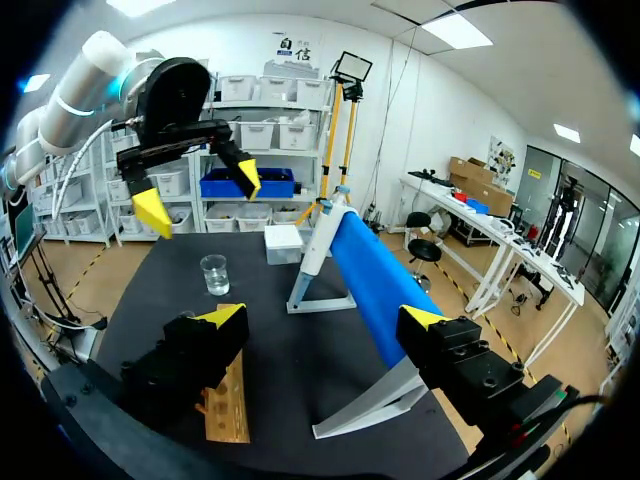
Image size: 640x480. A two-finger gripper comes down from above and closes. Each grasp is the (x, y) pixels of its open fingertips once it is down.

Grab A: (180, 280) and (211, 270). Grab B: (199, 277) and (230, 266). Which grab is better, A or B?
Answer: B

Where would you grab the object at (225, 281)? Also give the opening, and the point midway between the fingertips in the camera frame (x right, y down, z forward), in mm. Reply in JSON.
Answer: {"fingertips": [[198, 275], [231, 268]], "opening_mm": 85, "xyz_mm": [-261, 92, 452]}

